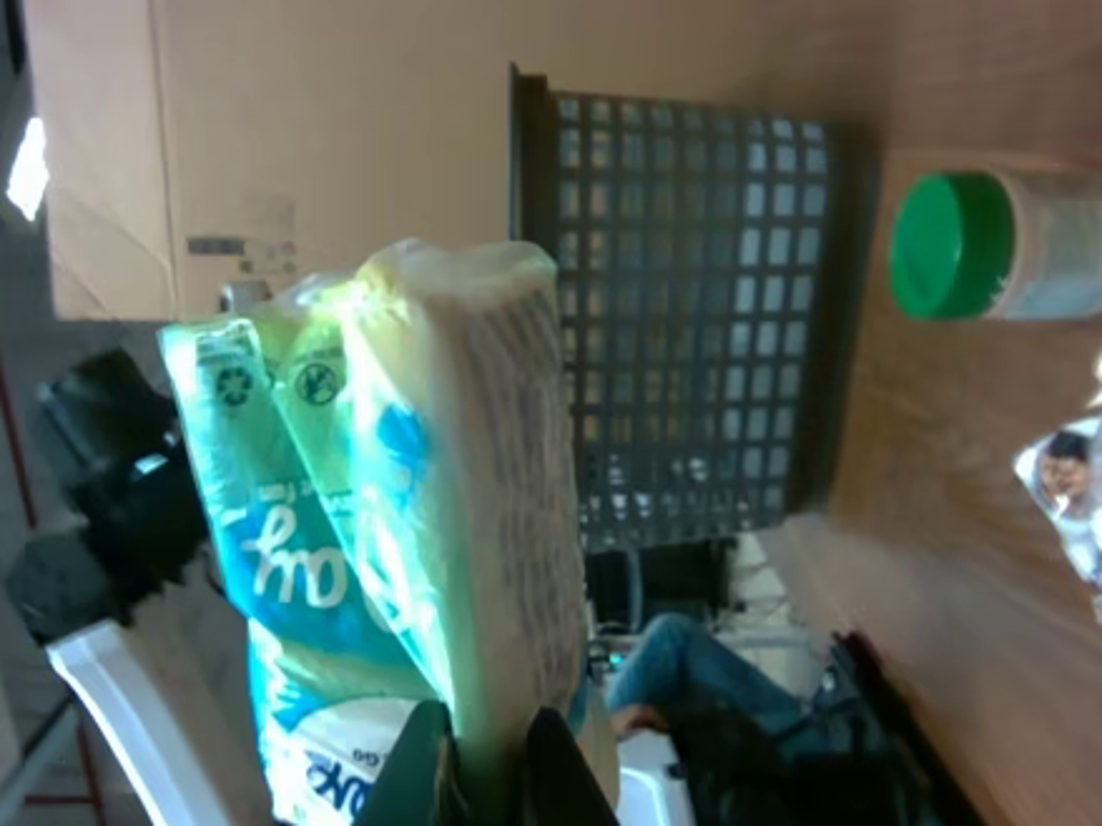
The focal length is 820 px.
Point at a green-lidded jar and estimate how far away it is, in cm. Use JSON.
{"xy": [1017, 242], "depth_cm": 34.8}
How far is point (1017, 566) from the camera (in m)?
0.44
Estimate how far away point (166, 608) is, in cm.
47.3
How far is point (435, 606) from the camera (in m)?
0.08
